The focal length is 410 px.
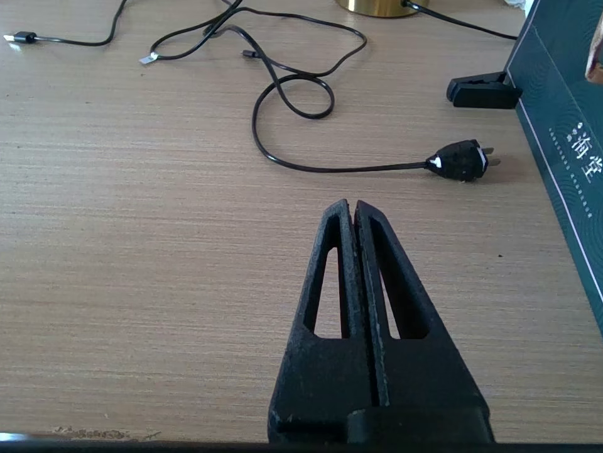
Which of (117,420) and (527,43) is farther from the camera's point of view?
(527,43)

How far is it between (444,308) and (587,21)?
0.790 ft

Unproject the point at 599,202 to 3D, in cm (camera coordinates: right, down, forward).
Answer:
(20.8, -1.7, 27.0)

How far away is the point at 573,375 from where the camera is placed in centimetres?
24.8

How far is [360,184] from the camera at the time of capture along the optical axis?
1.121ft

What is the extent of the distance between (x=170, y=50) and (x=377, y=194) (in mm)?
292

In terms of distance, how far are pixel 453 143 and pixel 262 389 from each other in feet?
0.904

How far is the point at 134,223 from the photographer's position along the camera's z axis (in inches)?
12.40

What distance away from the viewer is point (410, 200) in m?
0.332

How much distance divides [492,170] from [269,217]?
0.204m

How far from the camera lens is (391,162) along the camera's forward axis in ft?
1.171

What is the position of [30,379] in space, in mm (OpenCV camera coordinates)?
(-163, 92, 248)

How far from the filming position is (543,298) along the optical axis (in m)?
0.280

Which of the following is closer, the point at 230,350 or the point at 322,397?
the point at 322,397

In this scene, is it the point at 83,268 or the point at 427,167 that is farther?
the point at 427,167

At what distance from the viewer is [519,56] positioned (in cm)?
39.8

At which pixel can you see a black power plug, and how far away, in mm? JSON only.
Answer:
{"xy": [461, 160], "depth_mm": 336}

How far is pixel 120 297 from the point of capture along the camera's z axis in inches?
10.98
